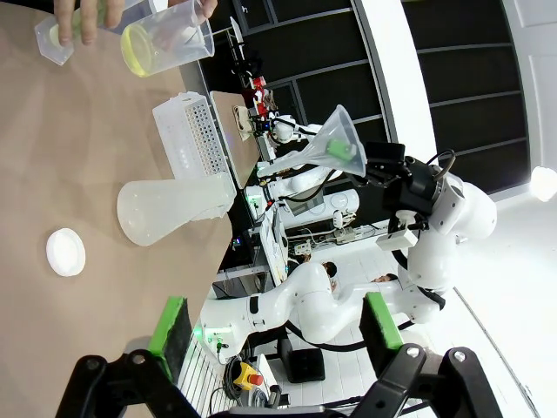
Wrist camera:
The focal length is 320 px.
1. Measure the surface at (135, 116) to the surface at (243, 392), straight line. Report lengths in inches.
Around 36.7 in, point to point.
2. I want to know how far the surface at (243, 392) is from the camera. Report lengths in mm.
Maybe 978 mm.
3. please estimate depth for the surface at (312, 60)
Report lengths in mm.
I'd estimate 4356 mm.
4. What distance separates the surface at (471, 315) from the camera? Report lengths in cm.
The depth is 288.9 cm.
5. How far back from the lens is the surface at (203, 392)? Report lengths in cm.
Close to 76.6 cm.
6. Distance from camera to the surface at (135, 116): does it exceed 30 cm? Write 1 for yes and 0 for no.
1
